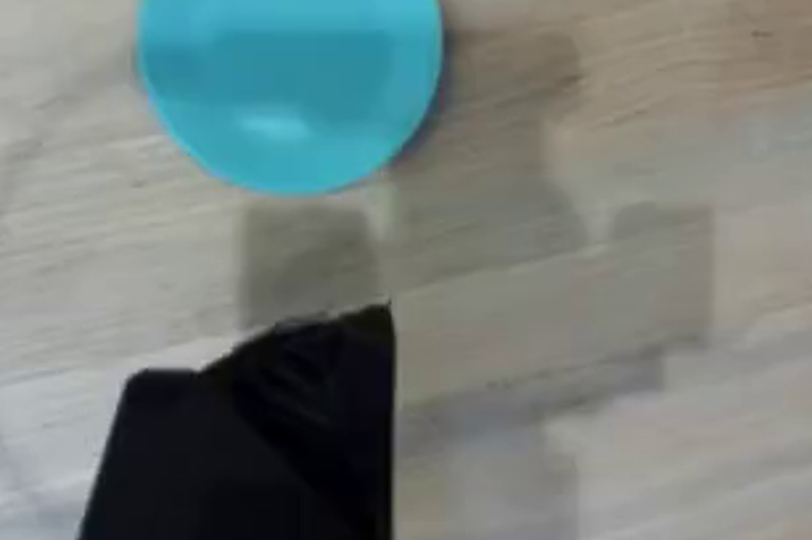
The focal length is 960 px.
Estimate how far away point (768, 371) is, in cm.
40.7
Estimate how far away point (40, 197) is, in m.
0.38
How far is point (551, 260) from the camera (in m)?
0.39
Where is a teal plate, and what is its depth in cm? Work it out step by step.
Pixel: (289, 35)
Edge pixels: (136, 41), (443, 41)
Size in pixels = 443 - 136 = 307 px
Actual size ≈ 11.7 cm
Depth = focal length × actual size / size in pixels = 960 × 11.7 / 307 = 36.6 cm
